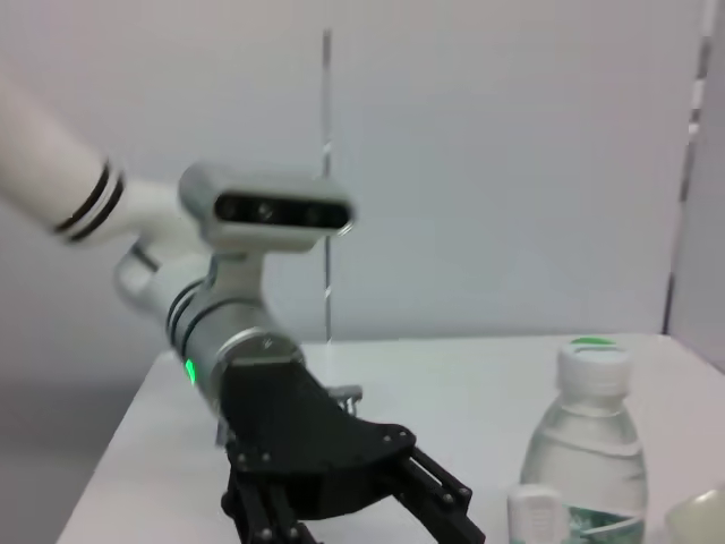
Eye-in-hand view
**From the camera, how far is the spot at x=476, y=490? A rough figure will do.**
0.52m

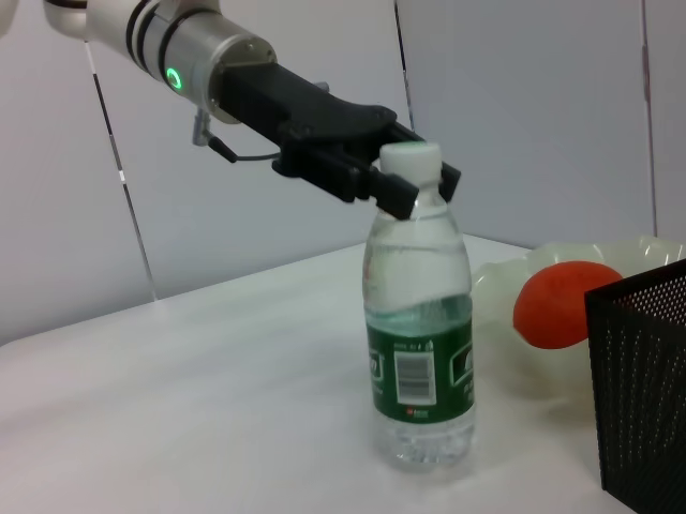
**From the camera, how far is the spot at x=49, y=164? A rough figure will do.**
0.79m

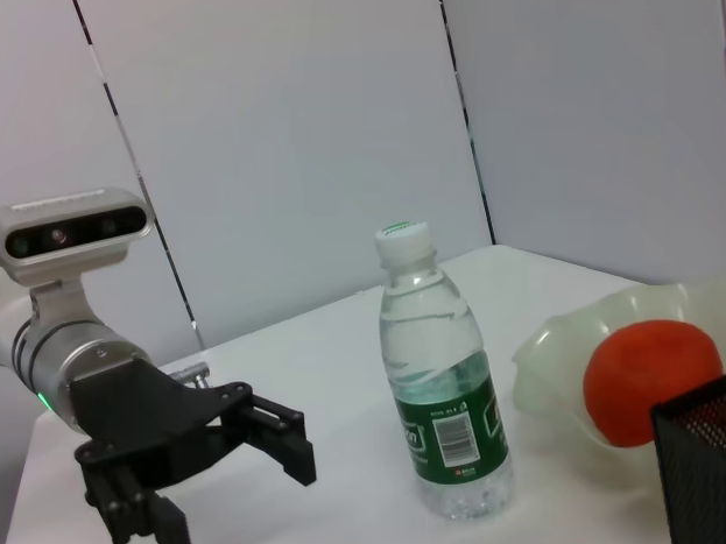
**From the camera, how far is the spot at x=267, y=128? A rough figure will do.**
0.84m

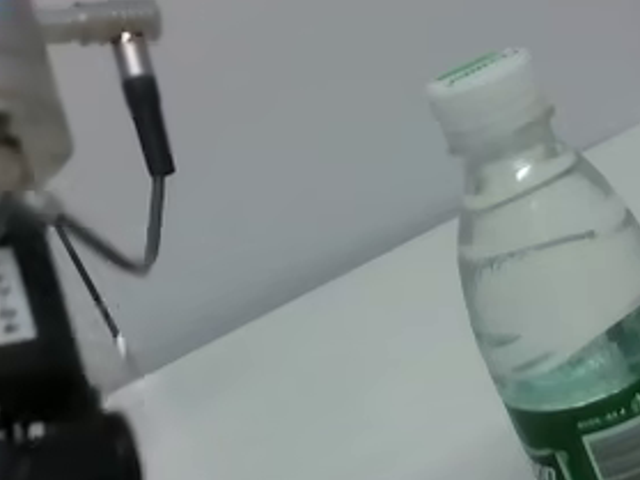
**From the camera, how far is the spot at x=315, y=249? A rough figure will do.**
0.90m

